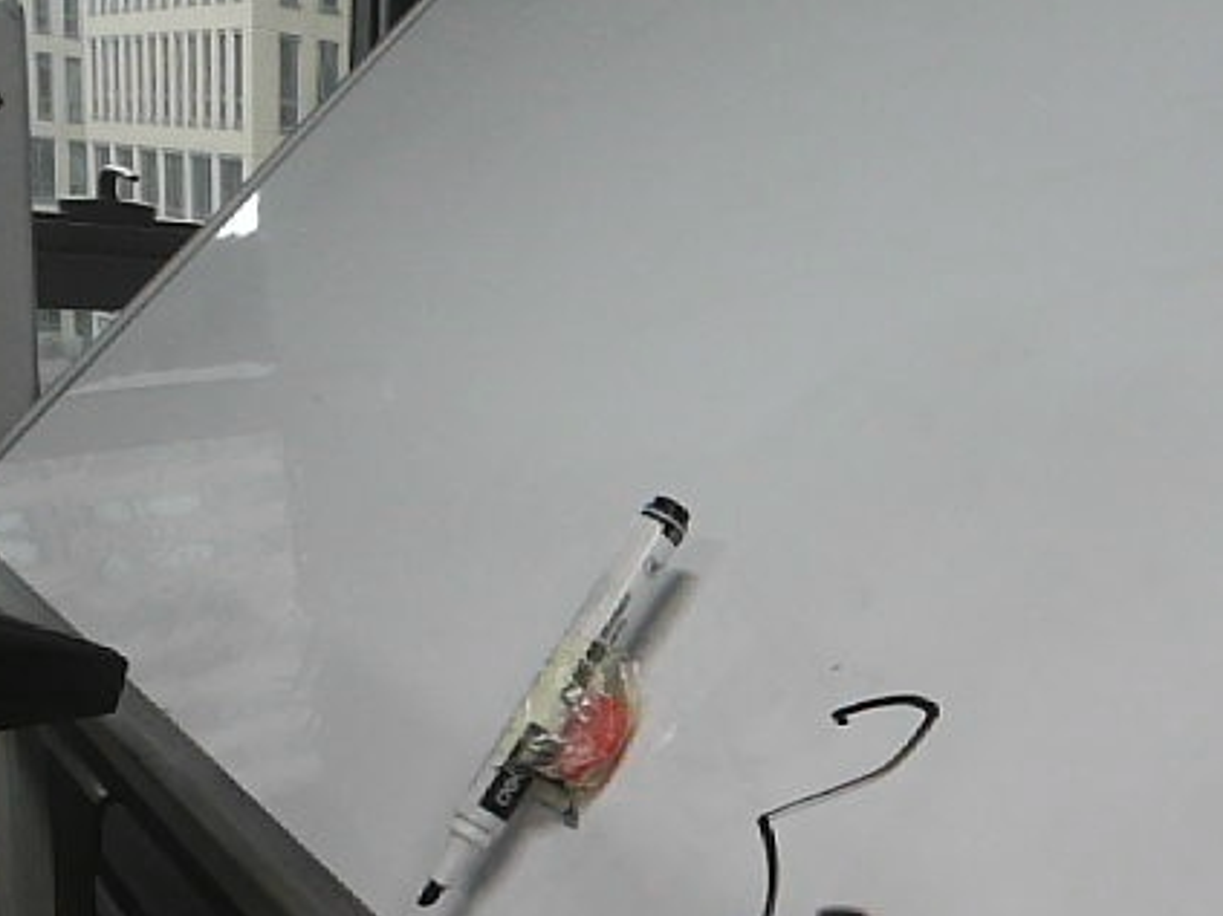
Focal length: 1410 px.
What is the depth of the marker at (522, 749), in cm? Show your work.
Actual size: about 13.8 cm
Edges: (427, 905), (675, 501)
Size in pixels = sqrt((675 - 427)^2 + (905 - 501)^2) = 474 px
Distance = focal length * actual size / size in pixels = 1410 * 13.8 / 474 = 41.1 cm
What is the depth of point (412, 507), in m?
0.567
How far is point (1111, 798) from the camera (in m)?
0.324
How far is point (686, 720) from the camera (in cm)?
41.2
